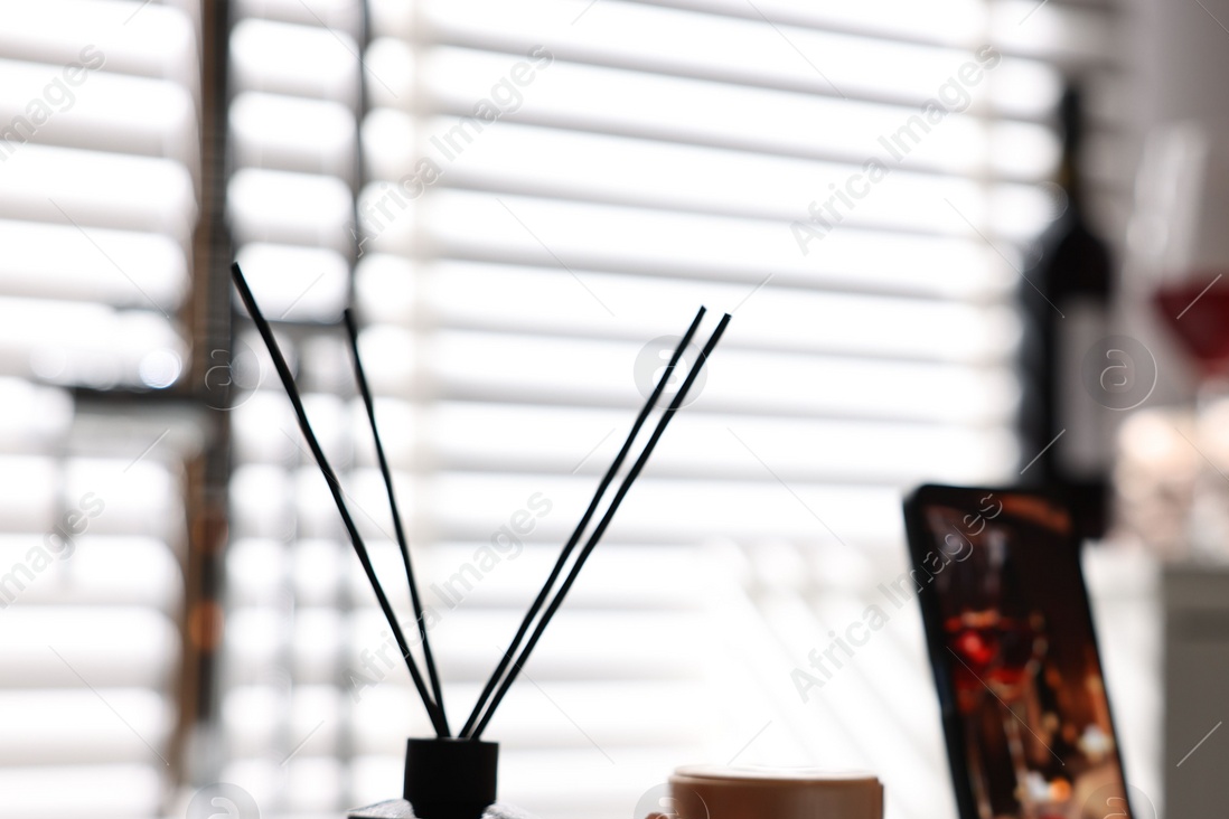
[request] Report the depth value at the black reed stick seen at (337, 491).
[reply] Looks like 39.5 inches.
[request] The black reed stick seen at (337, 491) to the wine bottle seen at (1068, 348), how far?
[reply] About 50.4 inches, straight-line.
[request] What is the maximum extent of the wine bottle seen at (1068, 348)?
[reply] I'd guess 12.9 inches.
